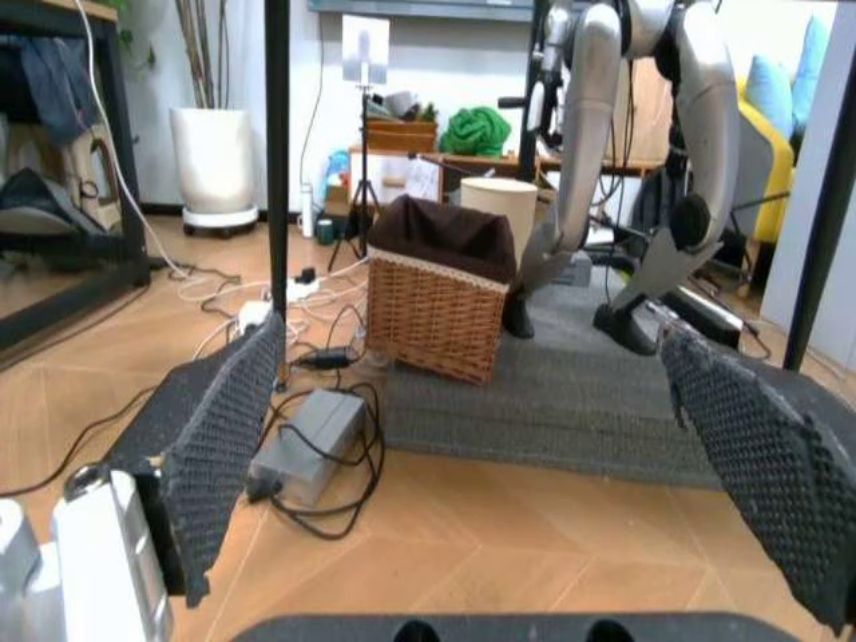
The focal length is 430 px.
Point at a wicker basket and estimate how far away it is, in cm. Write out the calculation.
Pixel: (435, 314)
Edge pixels: (368, 299), (499, 335)
Apparent size = sqrt((499 - 368)^2 + (335 - 299)^2) = 136 px
Physical size: about 28.9 cm
Depth = focal length * physical size / apparent size = 430 * 28.9 / 136 = 91.4 cm
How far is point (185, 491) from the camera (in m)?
0.072
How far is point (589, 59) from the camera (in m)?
0.897
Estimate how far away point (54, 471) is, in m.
0.846
